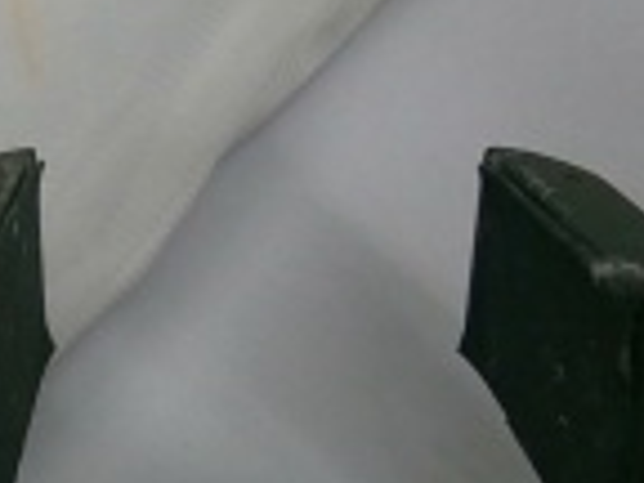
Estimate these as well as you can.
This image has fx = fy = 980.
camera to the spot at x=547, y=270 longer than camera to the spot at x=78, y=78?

No.

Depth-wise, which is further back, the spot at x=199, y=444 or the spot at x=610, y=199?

The spot at x=199, y=444.

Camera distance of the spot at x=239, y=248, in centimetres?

14.0 cm.

